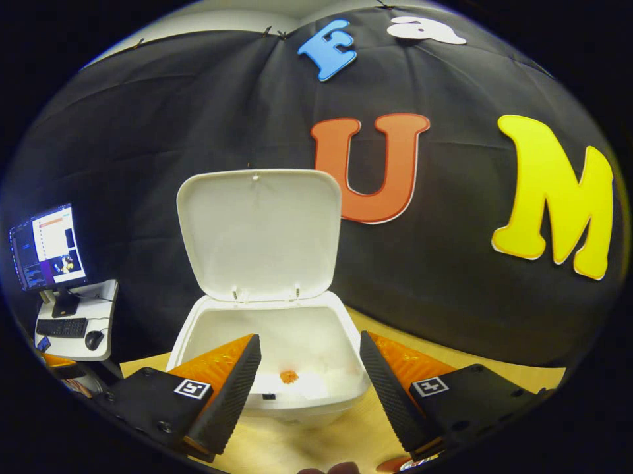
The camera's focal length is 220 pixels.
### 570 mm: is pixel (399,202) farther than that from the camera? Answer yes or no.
no

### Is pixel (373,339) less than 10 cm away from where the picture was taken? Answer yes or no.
no

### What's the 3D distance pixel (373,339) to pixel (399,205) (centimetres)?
about 39 cm

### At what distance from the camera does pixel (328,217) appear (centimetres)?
about 26 cm

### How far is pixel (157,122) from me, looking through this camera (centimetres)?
about 57 cm

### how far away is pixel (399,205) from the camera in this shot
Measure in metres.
about 0.45 m

